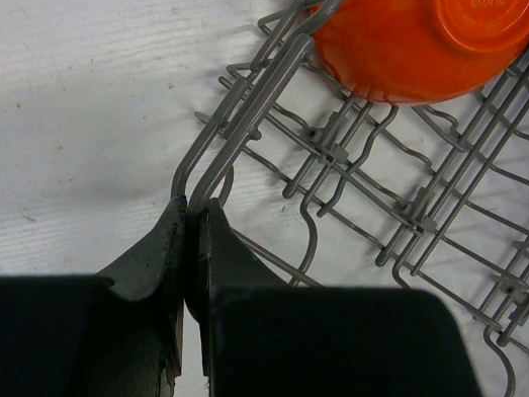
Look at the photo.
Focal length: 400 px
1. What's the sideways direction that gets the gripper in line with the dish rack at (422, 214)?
right
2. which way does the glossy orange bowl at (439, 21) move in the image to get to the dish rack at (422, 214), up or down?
down
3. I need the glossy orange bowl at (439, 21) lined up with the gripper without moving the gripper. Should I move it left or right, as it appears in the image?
left
